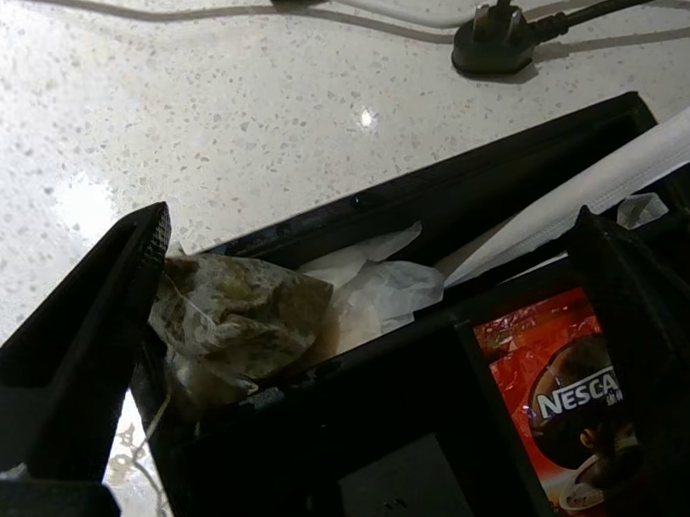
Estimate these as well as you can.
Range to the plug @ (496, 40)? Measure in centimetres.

Depth: 26.3 centimetres.

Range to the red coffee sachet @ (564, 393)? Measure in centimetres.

Depth: 16.8 centimetres.

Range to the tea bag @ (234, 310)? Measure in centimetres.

Depth: 12.7 centimetres.

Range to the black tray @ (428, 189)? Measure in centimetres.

Depth: 14.8 centimetres.

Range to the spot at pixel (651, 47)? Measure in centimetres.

Depth: 29.0 centimetres.

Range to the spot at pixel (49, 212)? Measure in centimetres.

Depth: 22.9 centimetres.

